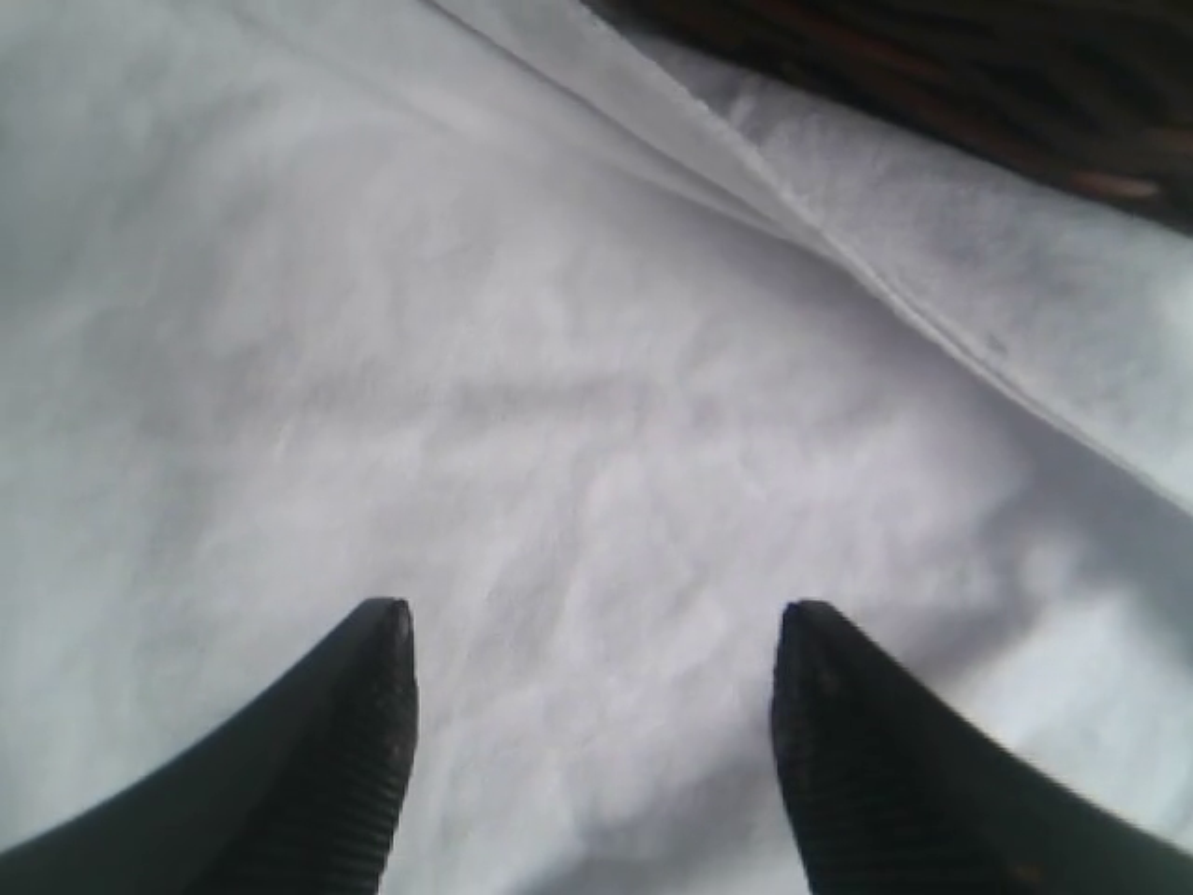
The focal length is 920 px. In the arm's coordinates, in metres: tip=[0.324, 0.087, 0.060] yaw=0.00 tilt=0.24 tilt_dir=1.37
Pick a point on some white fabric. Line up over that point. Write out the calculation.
White fabric: at (366, 321)
Spot straight below the gripper: (569, 524)
Offset right in the image ≈ -0.041 m
Offset up in the image ≈ 0.041 m
Image right, in the arm's axes = (cos(yaw), sin(yaw)) = (cos(0.00), sin(0.00)) = (1.000, 0.000)
Image up, in the arm's axes = (-sin(yaw), cos(yaw)) = (0.000, 1.000)
Move = offset right · image right + offset up · image up = -0.041 · (1.000, 0.000) + 0.041 · (0.000, 1.000) = (-0.041, 0.041) m
Target = tip + move = (0.324, 0.087) + (-0.041, 0.041) = (0.283, 0.128) m
Length of the move = √((-0.041)² + 0.041²) = 0.058 m
Already lined up (within 0.02 m)? 0.058 ≥ 0.02, so no
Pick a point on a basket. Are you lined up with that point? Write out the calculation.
Basket: at (1067, 92)
Spot straight below the gripper: (569, 524)
Offset right in the image ≈ 0.071 m
Offset up in the image ≈ 0.079 m
Image right, in the arm's axes = (cos(yaw), sin(yaw)) = (cos(0.00), sin(0.00)) = (1.000, 0.000)
Image up, in the arm's axes = (-sin(yaw), cos(yaw)) = (0.000, 1.000)
Move = offset right · image right + offset up · image up = 0.071 · (1.000, 0.000) + 0.079 · (0.000, 1.000) = (0.071, 0.079) m
Target = tip + move = (0.324, 0.087) + (0.071, 0.079) = (0.395, 0.166) m
Length of the move = √(0.071² + 0.079²) = 0.106 m
Lined up (within 0.02 m)? 0.106 ≥ 0.02, so no
